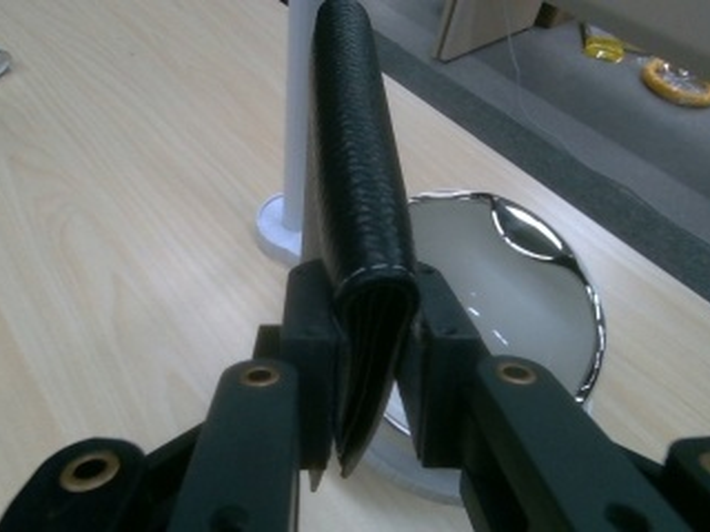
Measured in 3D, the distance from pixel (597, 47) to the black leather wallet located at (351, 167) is 2.329m.
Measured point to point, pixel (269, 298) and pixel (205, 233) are 0.073m apart.
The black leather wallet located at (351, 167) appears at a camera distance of 0.094m.
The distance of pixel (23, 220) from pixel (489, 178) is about 0.373m.
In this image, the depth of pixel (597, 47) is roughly 2.022m.
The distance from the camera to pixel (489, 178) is 0.432m.
